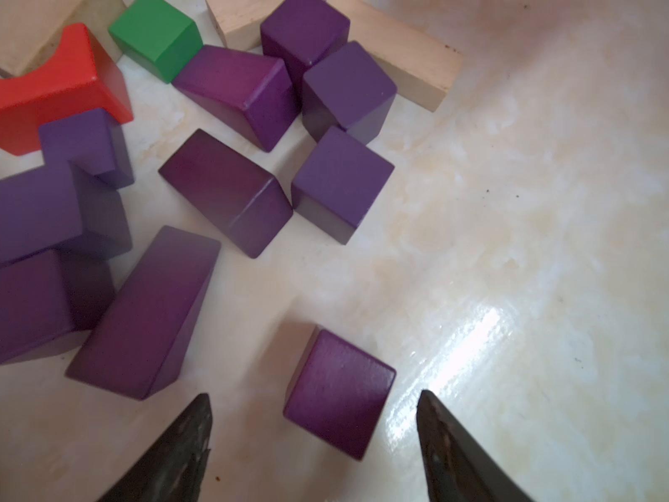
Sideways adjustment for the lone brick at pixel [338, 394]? right 0.3 inches
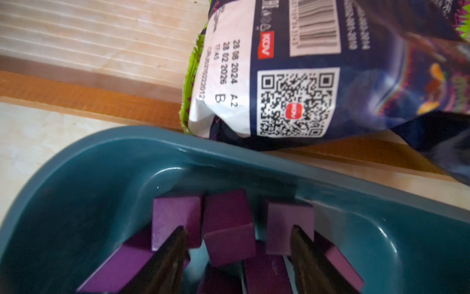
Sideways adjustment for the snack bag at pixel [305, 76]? right 1.1 inches
